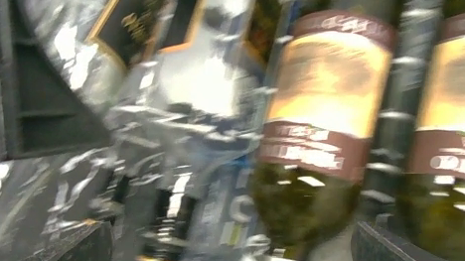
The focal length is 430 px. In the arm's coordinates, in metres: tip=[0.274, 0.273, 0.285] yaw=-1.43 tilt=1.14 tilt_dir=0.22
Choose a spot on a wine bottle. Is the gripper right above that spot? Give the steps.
Wine bottle: pixel (337, 52)
Going straight down, the gripper lands at: (267, 256)
Gap right in the picture ≈ 0.048 m
Gap up in the picture ≈ 0.117 m
Picture right, in the arm's axes = (cos(yaw), sin(yaw)) = (cos(-1.43), sin(-1.43)) = (0.140, -0.990)
Picture up, in the arm's axes = (-sin(yaw), cos(yaw)) = (0.990, 0.140)
Move = gap right * picture right + gap up * picture up = 0.048 * (0.140, -0.990) + 0.117 * (0.990, 0.140) = (0.123, -0.031) m
Target = tip + move = (0.274, 0.273) + (0.123, -0.031) = (0.397, 0.242) m
Length of the move = sqrt(0.123^2 + (-0.031)^2) = 0.127 m
Lined up (within 0.02 m)? 0.127 >= 0.02, so no
